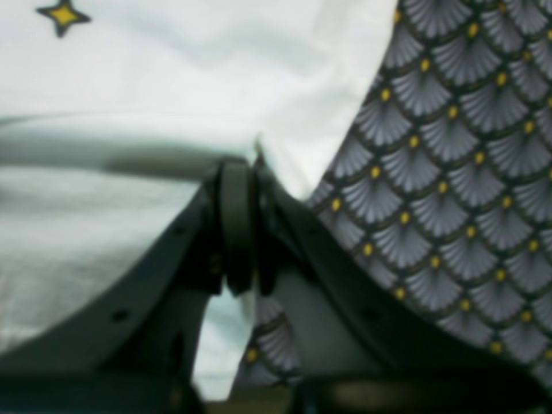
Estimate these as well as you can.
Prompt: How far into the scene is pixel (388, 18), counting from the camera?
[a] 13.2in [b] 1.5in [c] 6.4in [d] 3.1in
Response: [c]

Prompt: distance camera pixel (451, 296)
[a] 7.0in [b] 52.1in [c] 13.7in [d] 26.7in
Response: [a]

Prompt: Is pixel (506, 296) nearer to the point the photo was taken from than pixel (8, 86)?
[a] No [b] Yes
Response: [a]

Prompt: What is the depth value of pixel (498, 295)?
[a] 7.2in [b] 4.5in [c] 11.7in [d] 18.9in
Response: [a]

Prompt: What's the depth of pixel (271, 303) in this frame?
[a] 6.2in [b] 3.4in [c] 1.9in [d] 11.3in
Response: [a]

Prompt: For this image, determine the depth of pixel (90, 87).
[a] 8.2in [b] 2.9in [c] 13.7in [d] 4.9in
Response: [d]

